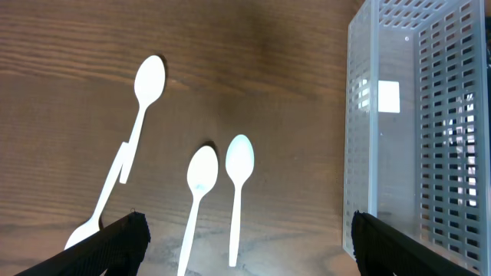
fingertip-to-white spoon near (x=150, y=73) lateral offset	left by 12.6cm
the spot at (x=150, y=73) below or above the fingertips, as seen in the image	above
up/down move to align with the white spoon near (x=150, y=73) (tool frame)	up by 0.5cm
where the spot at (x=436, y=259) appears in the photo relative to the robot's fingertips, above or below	below
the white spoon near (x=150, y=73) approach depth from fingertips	25.8cm
